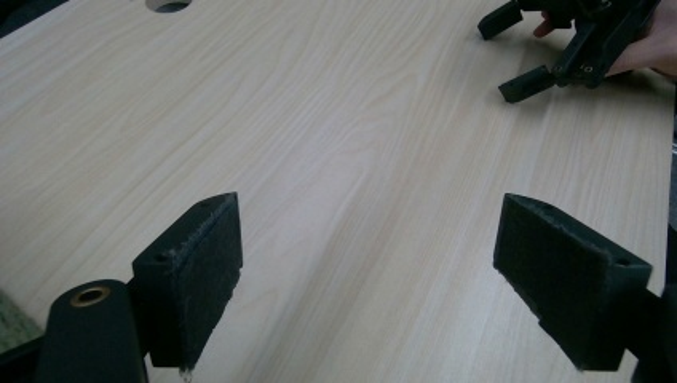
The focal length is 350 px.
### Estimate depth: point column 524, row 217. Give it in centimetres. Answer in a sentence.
Point column 524, row 217 is at a depth of 8.6 cm.

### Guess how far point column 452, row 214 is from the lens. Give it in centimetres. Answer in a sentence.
The camera is separated from point column 452, row 214 by 26.5 cm.

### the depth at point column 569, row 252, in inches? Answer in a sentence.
From the lens, point column 569, row 252 is about 2.9 in away.

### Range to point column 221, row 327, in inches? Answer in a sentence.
Measured from the camera, point column 221, row 327 is 8.5 in away.

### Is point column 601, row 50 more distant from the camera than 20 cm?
yes

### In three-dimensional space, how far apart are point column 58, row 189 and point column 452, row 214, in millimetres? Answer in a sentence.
Going straight from point column 58, row 189 to point column 452, row 214 covers 297 mm.

